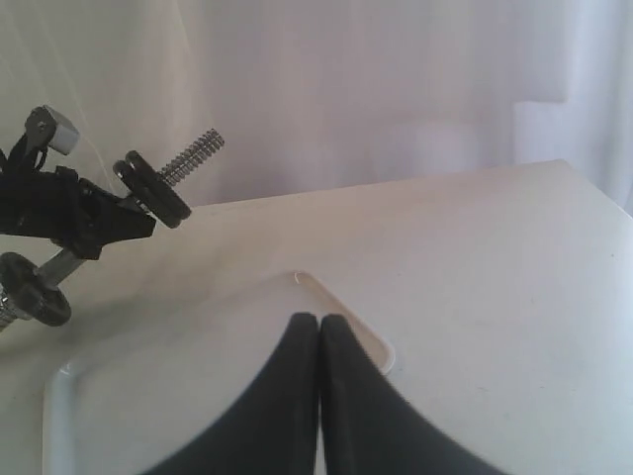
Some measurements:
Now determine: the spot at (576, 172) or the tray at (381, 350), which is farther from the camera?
the spot at (576, 172)
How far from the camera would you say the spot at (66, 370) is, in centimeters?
47.4 cm
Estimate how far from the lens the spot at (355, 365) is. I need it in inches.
3.5 in
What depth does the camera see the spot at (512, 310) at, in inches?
17.2 in
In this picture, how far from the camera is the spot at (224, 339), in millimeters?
473 mm
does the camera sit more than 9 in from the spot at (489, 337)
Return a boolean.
true
